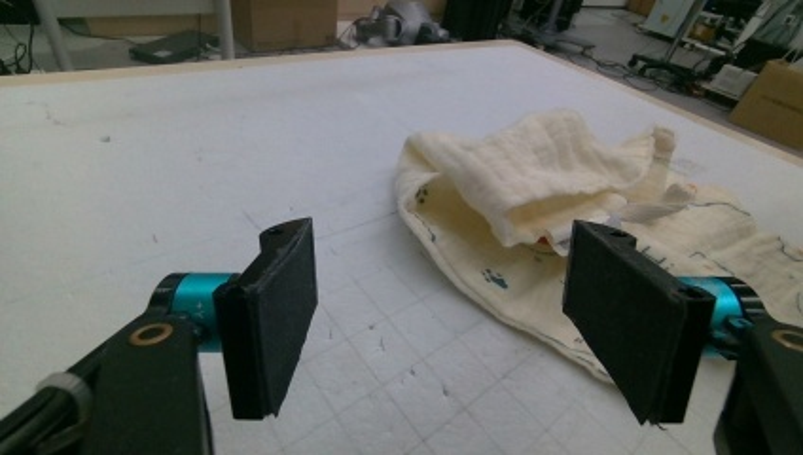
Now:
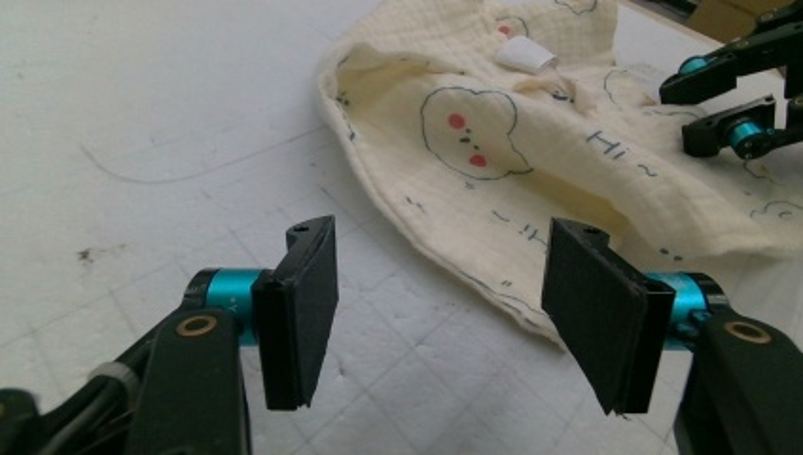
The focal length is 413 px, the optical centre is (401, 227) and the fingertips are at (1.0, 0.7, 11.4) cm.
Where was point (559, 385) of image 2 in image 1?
[624, 422]
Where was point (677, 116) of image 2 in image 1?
[714, 207]
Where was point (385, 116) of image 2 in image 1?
[457, 205]
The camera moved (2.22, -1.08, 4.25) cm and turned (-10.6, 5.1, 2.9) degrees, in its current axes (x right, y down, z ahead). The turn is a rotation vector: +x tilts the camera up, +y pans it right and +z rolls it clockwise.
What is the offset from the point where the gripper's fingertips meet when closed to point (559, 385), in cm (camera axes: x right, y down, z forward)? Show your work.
Same point in image 1: (624, 422)
Lens distortion: small
With the camera's turn undone = (624, 422) rotated by (10.6, -5.1, -2.9) degrees = (573, 320)
Shift in y = 320 - 385 = -65 px
Pixels from centre = 320 - 227 = 93 px
Depth = (focal length * move down - pixels from centre * move ahead) / shift = (413 * (-1.08) - 93 * 4.25) / (-65) = (-446.04 - 395.25) / (-65) = -841.29 / (-65) = 12.9 cm
Right of the camera = (x - centre x) * depth / focal length = (559 - 401) * 12.9 / 413 = 4.9 cm
Down from the camera = (y - centre y) * depth / focal length = (385 - 227) * 12.9 / 413 = 4.9 cm
Offset = (right, down, depth) - fingertips = (4.9, 4.9, 12.9) - (1.0, 0.7, 11.4) = (3.9, 4.2, 1.5) cm
Between the fingers? no
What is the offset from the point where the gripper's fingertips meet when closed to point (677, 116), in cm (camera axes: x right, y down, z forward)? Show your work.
Same point in image 1: (714, 207)
Lens distortion: small, but there's too little parallax to triangulate reliably
Estimated depth ≈ 24.7 cm
Right of the camera ≈ 16.7 cm
Down from the camera ≈ -6.7 cm
Offset = (right, down, depth) - fingertips = (16.7, -6.7, 24.7) - (1.0, 0.7, 11.4) = (15.7, -7.4, 13.3) cm
Between the fingers? no
